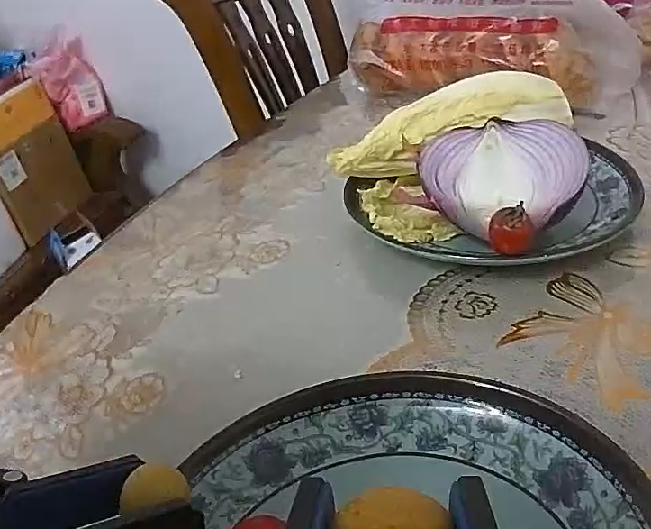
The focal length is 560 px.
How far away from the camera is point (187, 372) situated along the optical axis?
253mm

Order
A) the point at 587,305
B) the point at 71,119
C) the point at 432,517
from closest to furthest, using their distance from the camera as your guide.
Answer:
the point at 432,517 → the point at 587,305 → the point at 71,119

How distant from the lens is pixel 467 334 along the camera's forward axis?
0.778ft

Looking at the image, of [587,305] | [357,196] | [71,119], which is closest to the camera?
[587,305]

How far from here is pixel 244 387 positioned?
9.35 inches

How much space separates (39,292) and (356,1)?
1.078 m

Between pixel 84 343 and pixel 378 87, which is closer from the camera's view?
pixel 84 343

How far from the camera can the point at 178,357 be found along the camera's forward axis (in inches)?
10.41

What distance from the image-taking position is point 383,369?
9.04 inches

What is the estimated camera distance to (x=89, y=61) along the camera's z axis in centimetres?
154.4

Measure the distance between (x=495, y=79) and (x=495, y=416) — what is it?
21.6 cm

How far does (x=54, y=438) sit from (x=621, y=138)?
1.412 ft

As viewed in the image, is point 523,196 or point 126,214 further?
point 126,214

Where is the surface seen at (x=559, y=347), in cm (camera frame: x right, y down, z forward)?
(9.9, 3.4, 21.8)

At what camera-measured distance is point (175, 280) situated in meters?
0.324

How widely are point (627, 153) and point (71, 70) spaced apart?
1634 mm

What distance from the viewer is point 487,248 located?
0.272 meters

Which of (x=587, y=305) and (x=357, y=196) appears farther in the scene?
(x=357, y=196)

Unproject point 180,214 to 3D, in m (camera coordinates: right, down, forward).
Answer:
(-0.107, -0.039, 0.401)

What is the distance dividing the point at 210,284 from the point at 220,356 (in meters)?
0.065

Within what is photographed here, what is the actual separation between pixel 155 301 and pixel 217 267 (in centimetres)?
4.2

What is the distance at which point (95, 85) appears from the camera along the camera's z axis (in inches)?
61.99

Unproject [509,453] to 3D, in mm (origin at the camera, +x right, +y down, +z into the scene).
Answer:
(61, 63, 170)
